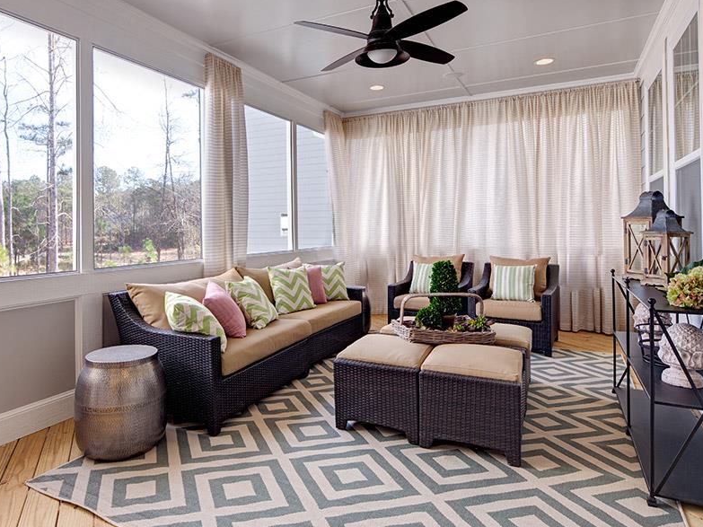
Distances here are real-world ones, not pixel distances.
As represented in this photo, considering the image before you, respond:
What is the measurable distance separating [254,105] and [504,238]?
10.2ft

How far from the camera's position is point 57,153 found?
9.47ft

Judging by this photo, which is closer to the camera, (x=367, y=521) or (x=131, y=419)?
(x=367, y=521)

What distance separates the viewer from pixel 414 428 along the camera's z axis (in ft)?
8.48

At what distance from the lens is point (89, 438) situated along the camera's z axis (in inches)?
90.6

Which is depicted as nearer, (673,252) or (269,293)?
(673,252)

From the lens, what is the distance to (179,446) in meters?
2.53

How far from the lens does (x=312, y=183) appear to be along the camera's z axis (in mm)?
5940

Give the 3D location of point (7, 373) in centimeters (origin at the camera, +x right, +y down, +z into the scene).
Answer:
(-190, 61, 255)

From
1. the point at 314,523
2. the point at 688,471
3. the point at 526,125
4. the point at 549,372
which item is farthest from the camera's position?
the point at 526,125

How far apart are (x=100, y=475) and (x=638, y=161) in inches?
211

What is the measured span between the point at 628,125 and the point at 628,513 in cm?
426

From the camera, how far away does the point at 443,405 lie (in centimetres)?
249

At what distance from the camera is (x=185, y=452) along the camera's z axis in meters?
2.47

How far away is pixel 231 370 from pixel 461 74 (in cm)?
376

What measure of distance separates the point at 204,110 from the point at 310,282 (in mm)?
1749

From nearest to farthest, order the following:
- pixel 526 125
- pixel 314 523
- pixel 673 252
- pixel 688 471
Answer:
1. pixel 314 523
2. pixel 688 471
3. pixel 673 252
4. pixel 526 125

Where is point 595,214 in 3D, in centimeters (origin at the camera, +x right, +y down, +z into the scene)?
(253, -52, 530)

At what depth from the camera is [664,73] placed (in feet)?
12.6

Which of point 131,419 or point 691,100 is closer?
point 131,419

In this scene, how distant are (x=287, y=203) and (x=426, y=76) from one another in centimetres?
195

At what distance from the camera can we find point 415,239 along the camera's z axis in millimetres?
6113

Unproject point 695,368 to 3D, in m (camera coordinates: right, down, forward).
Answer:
(1.47, 0.45, 2.22)
